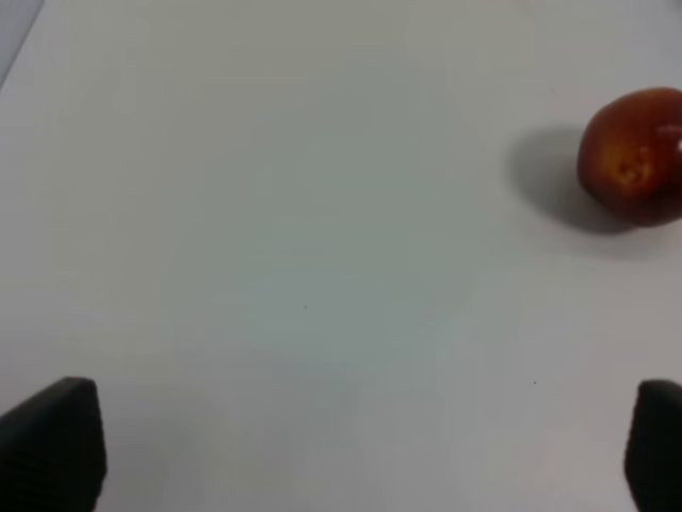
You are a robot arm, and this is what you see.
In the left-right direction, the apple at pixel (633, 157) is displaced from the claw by 15.3 centimeters right.
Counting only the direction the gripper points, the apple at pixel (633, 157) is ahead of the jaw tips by 24.3 centimeters.
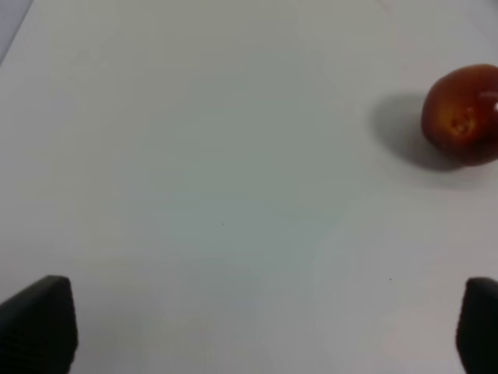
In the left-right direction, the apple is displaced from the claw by 15.2 centimeters right.
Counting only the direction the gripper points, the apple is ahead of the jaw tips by 24.3 centimeters.
